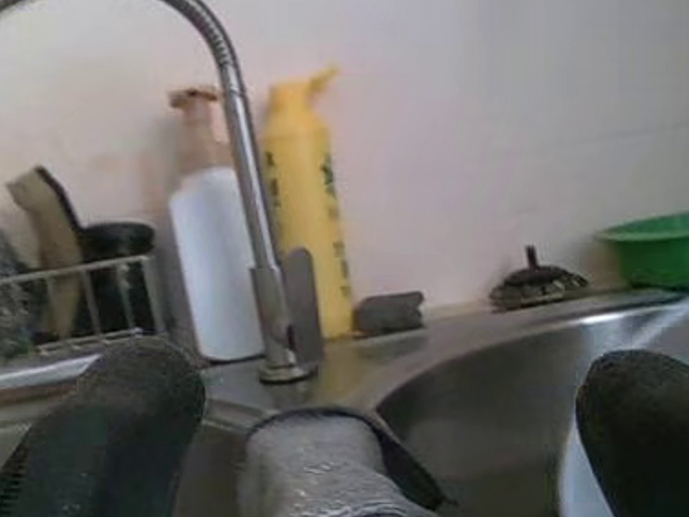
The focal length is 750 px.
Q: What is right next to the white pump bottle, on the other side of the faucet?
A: A yellow bottle is next to it.
Q: Checking: how far is the spot seen at column 320, row 483 from the surface at column 21, row 265?
A: 28.8 centimetres
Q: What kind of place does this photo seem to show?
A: It shows a sink area, probably in a kitchen.
Q: which one is more distant the surface at column 37, row 430 or the spot seen at column 320, row 483
A: the spot seen at column 320, row 483
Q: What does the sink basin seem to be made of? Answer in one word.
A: Metal
